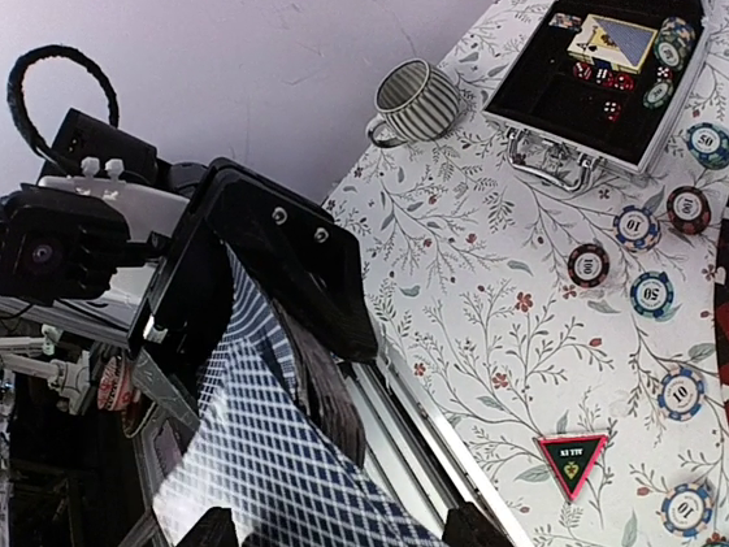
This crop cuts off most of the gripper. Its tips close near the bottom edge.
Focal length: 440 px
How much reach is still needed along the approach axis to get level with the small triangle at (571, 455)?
Estimated 16.8 cm.

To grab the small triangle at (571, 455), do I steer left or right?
Should be right.

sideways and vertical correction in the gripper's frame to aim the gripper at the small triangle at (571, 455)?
Go 19.4 cm right and 16.3 cm down.

